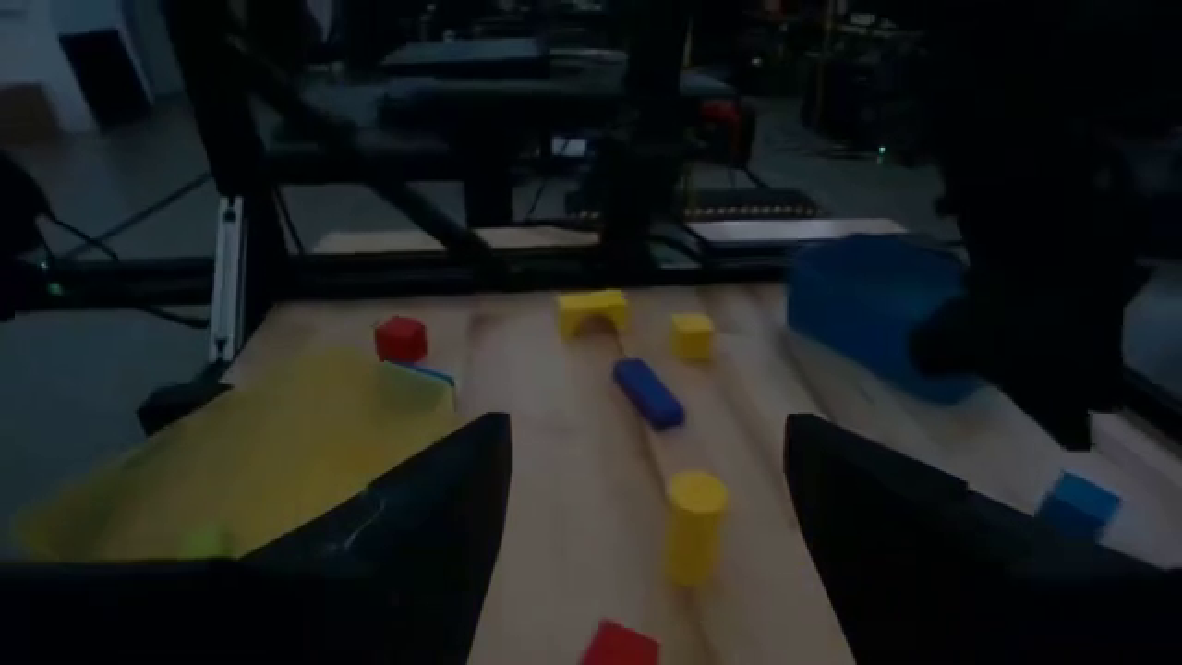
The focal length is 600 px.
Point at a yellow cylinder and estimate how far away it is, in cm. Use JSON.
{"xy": [697, 523], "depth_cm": 29.9}
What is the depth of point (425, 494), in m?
0.07
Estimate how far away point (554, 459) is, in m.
0.41
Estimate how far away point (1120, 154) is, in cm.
25.5
